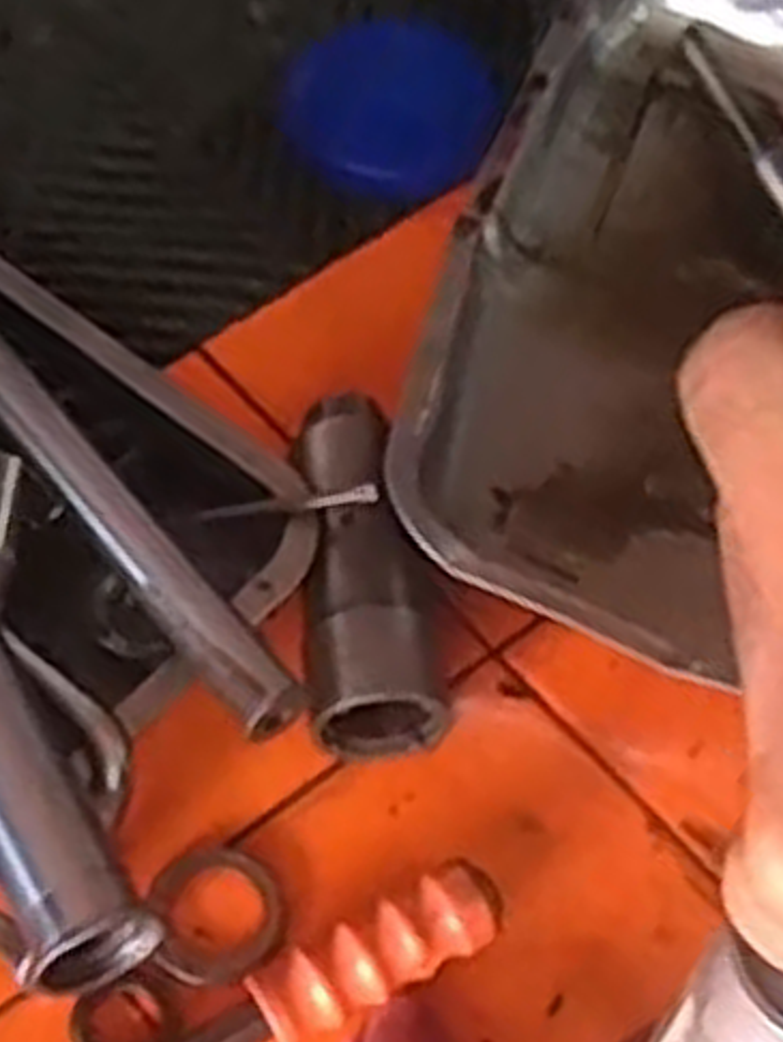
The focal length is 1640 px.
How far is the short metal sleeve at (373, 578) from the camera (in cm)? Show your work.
Edge pixels: (344, 395), (385, 759)
Real size ≈ 14.4 cm
Size in pixels = √((385 - 344)² + (759 - 395)²) = 366 px
Depth = focal length · real size / size in pixels = 1640 · 14.4 / 366 = 64.5 cm
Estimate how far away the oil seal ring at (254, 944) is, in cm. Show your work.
Edge pixels: (217, 844), (217, 988)
Real size ≈ 5.4 cm
Size in pixels = 988 - 844 = 144 px
Depth = focal length · real size / size in pixels = 1640 · 5.4 / 144 = 61.5 cm
